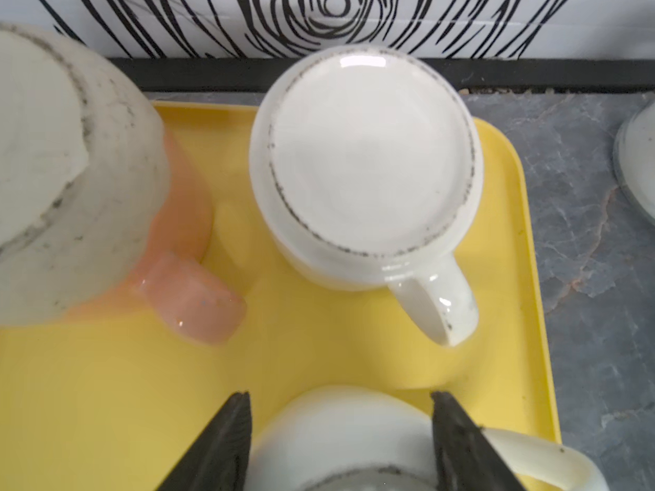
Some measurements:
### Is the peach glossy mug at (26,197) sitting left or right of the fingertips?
left

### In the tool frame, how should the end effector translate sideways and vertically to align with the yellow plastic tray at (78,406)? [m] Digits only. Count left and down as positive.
(+0.118, +0.058)

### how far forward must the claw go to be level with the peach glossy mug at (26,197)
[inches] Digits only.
0.8

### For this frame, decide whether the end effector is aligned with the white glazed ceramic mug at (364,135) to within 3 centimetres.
No

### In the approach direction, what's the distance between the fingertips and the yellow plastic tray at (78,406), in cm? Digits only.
4.5

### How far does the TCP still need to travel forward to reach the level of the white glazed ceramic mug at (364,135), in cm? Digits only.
5.4

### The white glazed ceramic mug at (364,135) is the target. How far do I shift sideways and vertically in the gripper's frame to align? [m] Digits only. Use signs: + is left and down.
(-0.009, -0.055)

